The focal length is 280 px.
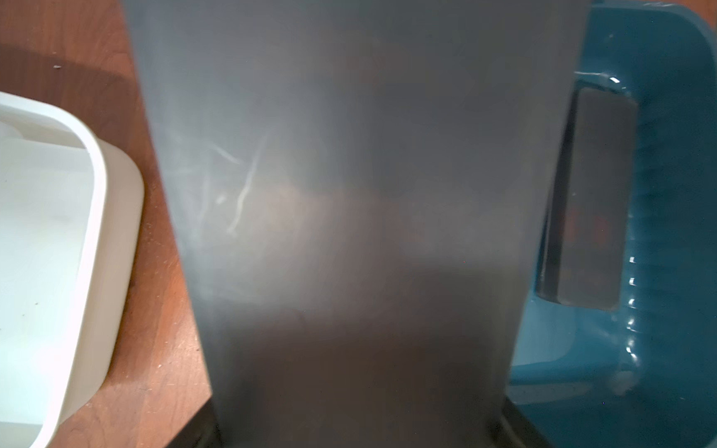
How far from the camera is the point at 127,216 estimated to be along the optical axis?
0.231 m

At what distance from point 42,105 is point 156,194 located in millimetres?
91

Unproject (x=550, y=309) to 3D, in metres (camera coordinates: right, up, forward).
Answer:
(0.203, -0.085, 0.296)

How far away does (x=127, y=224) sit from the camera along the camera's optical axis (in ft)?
0.764

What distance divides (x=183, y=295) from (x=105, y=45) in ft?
0.752

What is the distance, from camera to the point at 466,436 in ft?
0.227

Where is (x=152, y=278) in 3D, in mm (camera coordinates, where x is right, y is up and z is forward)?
(-192, -47, 260)

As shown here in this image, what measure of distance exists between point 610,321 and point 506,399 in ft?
1.067

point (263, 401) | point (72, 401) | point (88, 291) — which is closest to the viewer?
point (263, 401)

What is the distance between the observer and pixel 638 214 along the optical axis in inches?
11.29

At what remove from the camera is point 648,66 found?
260mm

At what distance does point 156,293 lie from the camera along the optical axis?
0.261 metres

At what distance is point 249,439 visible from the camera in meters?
0.068

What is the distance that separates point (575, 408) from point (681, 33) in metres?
0.327

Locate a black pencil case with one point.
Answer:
(352,149)

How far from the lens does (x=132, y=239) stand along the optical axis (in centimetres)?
24.5

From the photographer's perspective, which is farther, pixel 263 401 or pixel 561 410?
pixel 561 410

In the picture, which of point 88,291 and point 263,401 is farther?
point 88,291
